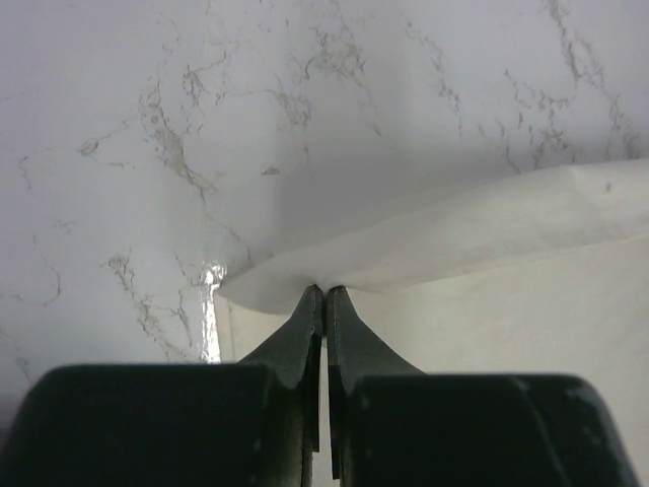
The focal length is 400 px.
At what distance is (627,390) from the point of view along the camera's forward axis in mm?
310

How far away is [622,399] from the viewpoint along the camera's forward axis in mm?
310

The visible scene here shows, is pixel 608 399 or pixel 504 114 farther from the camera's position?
pixel 608 399

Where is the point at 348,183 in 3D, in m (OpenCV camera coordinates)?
(0.012, -0.041, 0.266)

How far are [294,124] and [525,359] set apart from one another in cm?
24.1

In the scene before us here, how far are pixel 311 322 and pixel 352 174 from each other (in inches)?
6.92

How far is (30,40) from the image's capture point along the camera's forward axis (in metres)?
0.232

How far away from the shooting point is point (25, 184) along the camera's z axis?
23.8 cm

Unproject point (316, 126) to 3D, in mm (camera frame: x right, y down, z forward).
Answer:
(-9, -78, 260)

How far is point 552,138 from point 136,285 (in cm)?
30.4

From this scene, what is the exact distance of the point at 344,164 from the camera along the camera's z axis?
0.869 feet

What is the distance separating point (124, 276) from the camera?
0.251 meters

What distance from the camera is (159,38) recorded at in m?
0.242

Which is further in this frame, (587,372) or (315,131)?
(587,372)

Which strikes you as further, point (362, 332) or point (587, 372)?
point (587, 372)

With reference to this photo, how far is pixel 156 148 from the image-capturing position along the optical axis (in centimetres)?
24.7

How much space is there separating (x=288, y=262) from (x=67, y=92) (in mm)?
169

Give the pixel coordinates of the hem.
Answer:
[325, 268]
